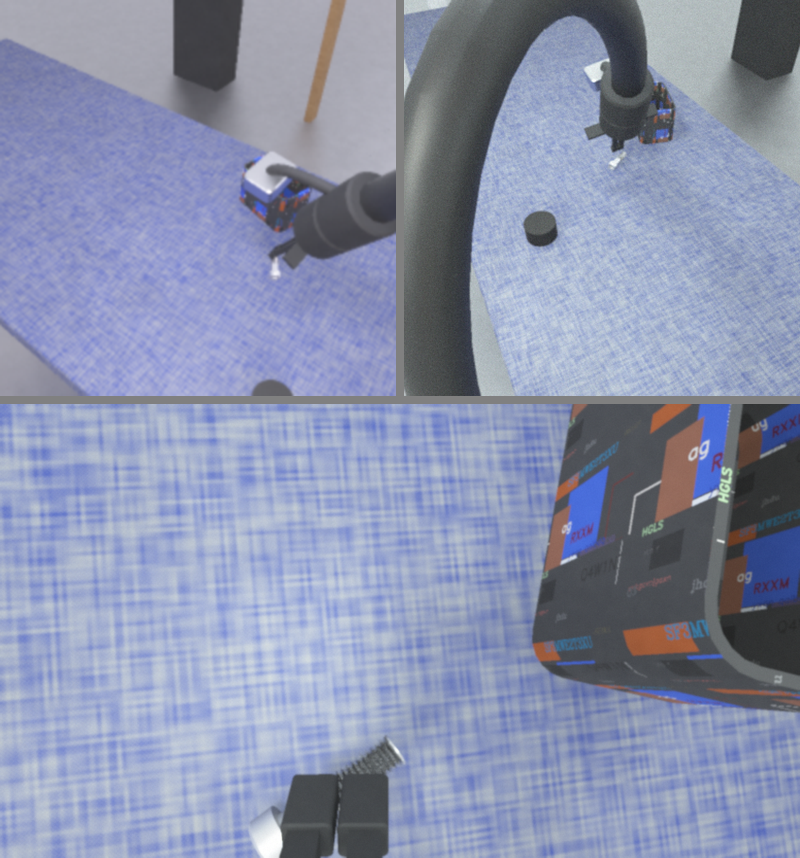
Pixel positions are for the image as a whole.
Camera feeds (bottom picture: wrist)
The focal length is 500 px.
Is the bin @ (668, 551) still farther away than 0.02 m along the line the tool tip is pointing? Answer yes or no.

No.

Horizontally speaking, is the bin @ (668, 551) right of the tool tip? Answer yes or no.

Yes.

